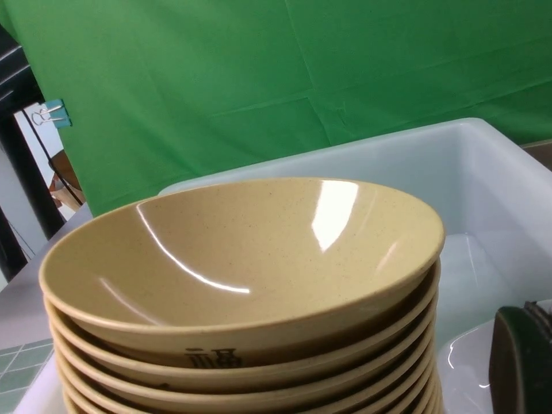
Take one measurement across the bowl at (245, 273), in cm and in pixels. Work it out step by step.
Real span ≈ 18.0 cm
Edges: (44, 294), (438, 255)
Apparent span = sqrt((438 - 44)^2 + (294 - 255)^2) = 396 px
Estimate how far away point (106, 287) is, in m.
0.300
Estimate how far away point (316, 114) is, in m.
0.648
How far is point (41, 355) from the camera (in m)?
0.591
